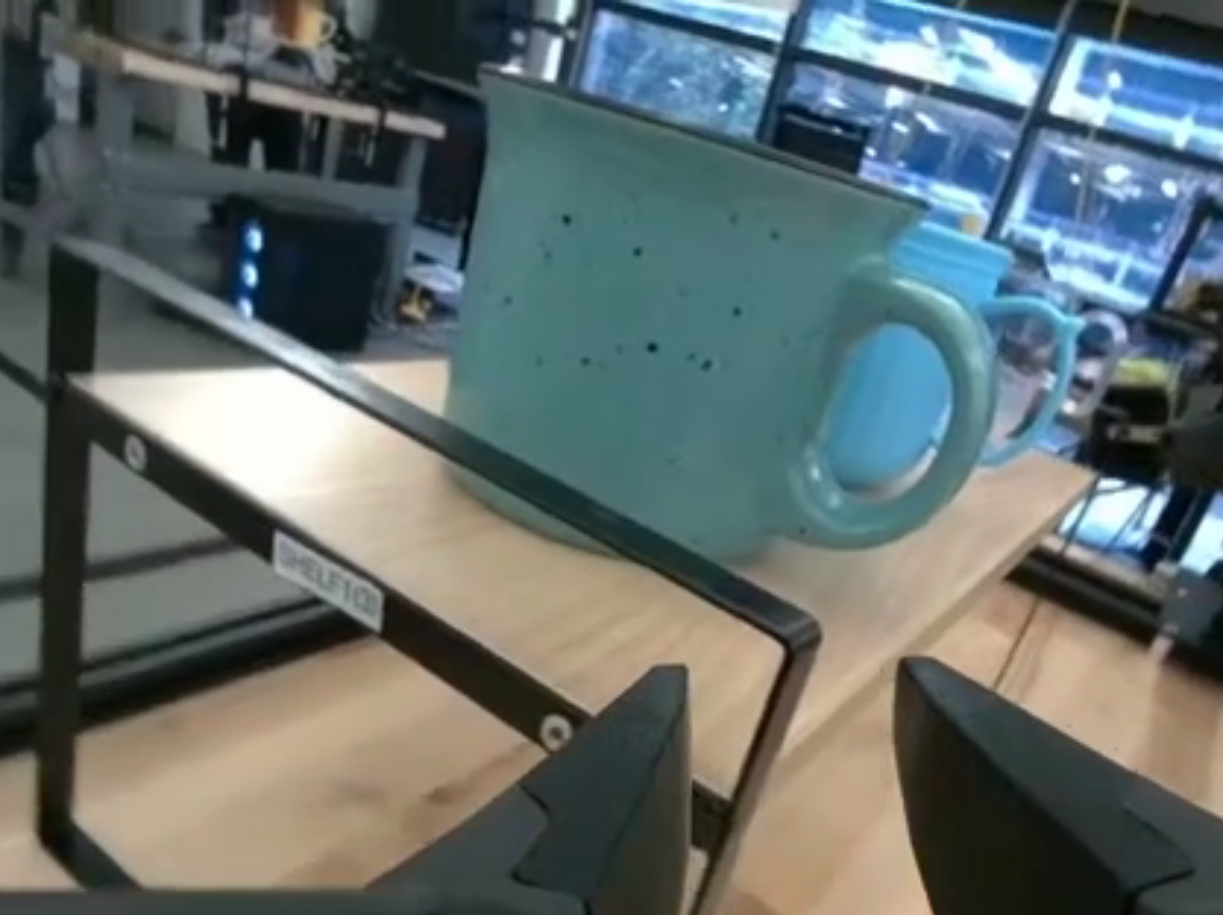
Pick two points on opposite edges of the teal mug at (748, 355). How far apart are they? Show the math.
Physical size ≈ 12.4 cm
Edge pixels: (466, 272), (989, 426)
Size in pixels = √((989 − 466)² + (426 − 272)²) = 545 px
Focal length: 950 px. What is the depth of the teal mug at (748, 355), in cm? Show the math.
Depth = focal length × physical size ÷ size in pixels = 950 × 12.4 ÷ 545 = 21.6 cm
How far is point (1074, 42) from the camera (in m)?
3.388
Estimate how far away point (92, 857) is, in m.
0.282
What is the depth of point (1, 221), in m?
3.260
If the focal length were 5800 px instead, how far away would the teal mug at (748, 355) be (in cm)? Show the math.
Depth = focal length × physical size ÷ size in pixels = 5800 × 12.4 ÷ 545 = 132.0 cm
